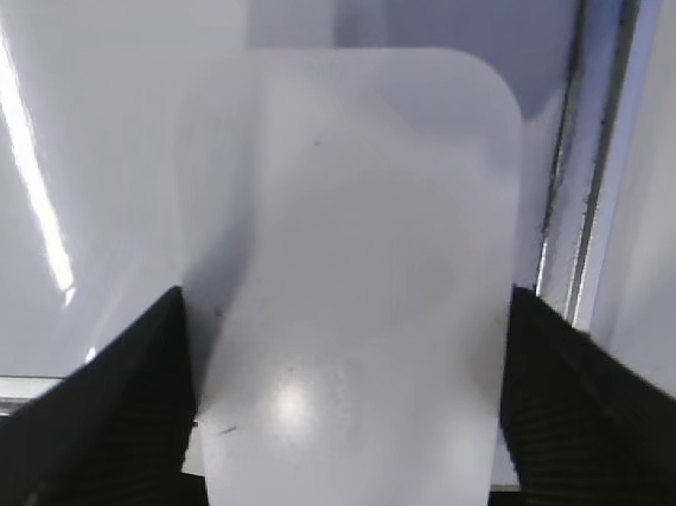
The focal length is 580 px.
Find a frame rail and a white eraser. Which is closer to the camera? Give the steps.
Frame rail: pixel (587, 174), depth ≈ 16.6 cm
White eraser: pixel (350, 234), depth ≈ 10.2 cm
Depths: 10.2 < 16.6
Answer: white eraser
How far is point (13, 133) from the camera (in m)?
0.171
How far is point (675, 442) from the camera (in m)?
0.067
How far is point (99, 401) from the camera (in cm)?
7.8
